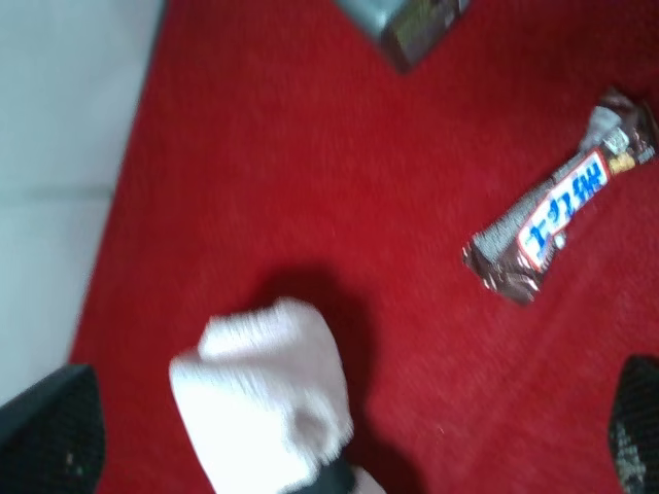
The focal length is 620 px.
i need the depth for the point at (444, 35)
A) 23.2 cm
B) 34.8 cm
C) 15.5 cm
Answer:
B) 34.8 cm
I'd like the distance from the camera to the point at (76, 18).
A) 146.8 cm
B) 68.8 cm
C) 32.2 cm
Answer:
C) 32.2 cm
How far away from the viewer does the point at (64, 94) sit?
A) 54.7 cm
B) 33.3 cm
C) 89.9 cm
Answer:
B) 33.3 cm
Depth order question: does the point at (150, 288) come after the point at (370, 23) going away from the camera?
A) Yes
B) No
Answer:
A) Yes
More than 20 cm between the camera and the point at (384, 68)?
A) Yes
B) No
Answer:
A) Yes
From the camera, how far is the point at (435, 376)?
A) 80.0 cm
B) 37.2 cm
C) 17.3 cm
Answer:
B) 37.2 cm
